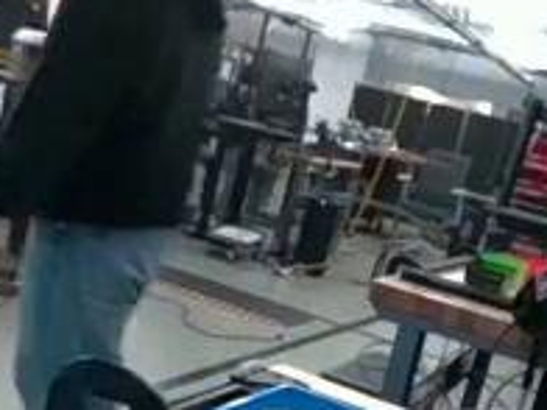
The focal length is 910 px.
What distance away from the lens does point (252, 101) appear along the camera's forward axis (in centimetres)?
549.2

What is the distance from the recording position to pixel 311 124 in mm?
5516

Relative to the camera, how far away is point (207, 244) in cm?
598.5

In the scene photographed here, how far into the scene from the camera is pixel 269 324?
459.0 cm

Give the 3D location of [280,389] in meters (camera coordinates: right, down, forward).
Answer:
(0.006, 0.154, 0.745)

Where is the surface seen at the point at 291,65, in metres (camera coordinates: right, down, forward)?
(0.112, -0.810, 5.450)

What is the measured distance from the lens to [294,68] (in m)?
5.440

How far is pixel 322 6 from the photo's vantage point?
543.9cm

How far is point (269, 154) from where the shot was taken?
5681 mm

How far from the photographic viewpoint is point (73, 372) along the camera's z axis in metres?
0.742

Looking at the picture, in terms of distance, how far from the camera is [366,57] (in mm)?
5431

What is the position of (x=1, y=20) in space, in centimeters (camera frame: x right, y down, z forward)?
(-136.2, -91.3, 469.2)
